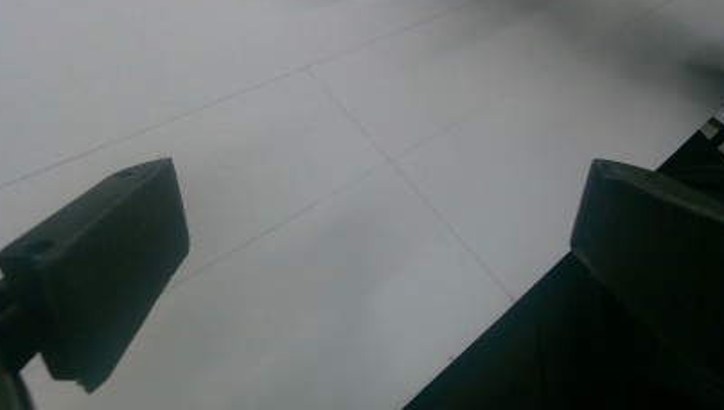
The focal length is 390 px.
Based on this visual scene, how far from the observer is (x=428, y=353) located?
190 mm

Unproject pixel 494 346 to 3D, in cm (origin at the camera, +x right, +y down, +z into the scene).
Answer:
(6.8, 7.2, 20.0)

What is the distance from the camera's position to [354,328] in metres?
0.189

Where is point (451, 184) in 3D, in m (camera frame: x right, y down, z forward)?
(0.056, -0.013, 0.244)

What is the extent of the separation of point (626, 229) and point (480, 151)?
19.4 cm

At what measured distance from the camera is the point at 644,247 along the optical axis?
2.75 inches

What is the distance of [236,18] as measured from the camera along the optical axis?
282 mm

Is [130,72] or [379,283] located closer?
[379,283]

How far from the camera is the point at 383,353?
0.186 m

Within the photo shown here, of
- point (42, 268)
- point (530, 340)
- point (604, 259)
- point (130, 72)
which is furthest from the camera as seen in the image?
point (130, 72)

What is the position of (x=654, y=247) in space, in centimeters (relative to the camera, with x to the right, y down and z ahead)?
(5.1, 0.7, 6.8)

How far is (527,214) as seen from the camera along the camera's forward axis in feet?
0.795

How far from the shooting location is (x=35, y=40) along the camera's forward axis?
0.240 meters

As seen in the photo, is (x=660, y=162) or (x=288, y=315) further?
(x=660, y=162)

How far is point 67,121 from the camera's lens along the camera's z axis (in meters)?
0.216

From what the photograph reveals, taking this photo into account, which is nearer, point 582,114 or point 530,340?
point 530,340

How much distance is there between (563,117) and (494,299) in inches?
6.37

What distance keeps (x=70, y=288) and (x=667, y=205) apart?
9.4 centimetres

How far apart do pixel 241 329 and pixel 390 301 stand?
0.074m

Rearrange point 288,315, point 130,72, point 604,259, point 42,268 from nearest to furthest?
point 42,268, point 604,259, point 288,315, point 130,72

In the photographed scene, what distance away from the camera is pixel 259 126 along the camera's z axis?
239 millimetres

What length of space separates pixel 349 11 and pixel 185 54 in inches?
5.12

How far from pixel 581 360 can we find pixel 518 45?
0.245 m
